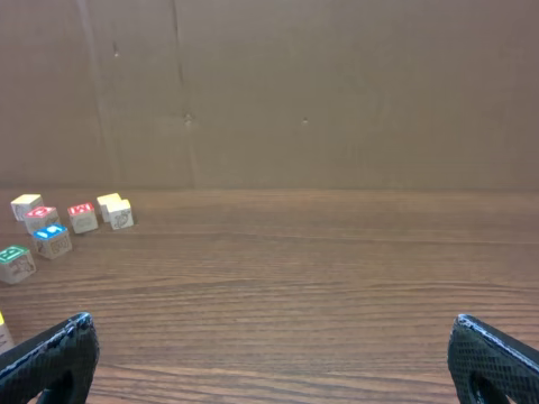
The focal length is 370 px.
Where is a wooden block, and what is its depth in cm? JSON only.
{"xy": [12, 262], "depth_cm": 40.0}
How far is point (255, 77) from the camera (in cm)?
55.5
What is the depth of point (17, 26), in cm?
54.7
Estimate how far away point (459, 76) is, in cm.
53.2
